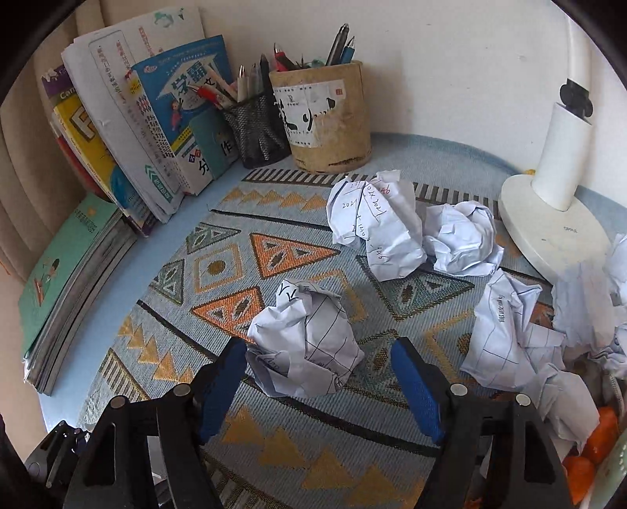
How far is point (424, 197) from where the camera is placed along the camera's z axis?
19.7 cm

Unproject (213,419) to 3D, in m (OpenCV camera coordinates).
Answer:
(-0.036, 0.050, 0.068)

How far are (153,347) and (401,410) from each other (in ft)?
0.613

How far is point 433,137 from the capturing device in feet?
0.760

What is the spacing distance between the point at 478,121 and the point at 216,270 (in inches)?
12.46

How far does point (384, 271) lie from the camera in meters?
0.147

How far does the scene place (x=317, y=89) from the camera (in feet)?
0.550

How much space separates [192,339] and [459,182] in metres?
0.281

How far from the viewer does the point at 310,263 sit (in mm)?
177

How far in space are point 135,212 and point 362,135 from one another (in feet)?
0.943

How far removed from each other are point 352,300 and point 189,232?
19.7 cm

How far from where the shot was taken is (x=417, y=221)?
126mm

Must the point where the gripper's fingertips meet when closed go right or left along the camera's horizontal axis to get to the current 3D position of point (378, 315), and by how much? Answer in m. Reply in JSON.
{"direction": "right", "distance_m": 0.037}

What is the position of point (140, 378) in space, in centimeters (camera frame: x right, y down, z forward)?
(-14.2, 8.1, 14.5)

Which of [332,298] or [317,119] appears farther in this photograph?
[317,119]

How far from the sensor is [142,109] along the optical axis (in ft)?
0.561

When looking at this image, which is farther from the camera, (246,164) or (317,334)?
(246,164)

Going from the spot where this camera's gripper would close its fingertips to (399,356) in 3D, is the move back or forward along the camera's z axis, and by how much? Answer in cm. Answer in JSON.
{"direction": "back", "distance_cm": 2.9}

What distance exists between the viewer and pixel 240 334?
0.506 ft

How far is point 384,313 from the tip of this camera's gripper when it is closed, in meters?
0.045

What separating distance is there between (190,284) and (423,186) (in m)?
0.233

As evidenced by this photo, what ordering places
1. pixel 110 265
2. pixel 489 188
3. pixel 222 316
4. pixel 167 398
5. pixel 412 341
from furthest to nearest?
pixel 110 265, pixel 489 188, pixel 222 316, pixel 412 341, pixel 167 398

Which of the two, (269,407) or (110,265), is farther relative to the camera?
(110,265)

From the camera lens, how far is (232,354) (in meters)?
0.096

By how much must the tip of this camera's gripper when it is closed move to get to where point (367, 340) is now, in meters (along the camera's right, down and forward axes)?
(0.029, 0.000, 0.006)

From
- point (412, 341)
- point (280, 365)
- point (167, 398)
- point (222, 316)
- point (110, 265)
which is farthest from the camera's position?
point (110, 265)

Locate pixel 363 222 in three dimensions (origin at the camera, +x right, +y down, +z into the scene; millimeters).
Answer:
(26, -31, 132)
